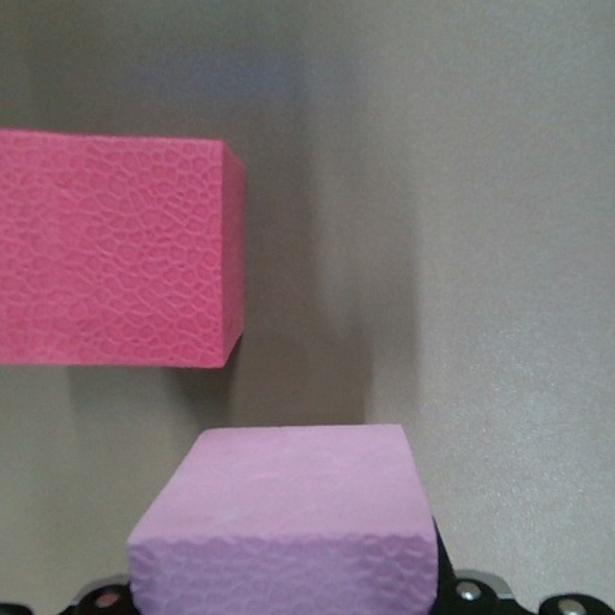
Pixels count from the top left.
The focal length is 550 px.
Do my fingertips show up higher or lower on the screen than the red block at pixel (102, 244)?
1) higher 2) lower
2

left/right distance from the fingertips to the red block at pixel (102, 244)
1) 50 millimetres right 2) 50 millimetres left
2

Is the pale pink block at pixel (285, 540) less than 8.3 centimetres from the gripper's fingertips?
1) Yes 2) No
1

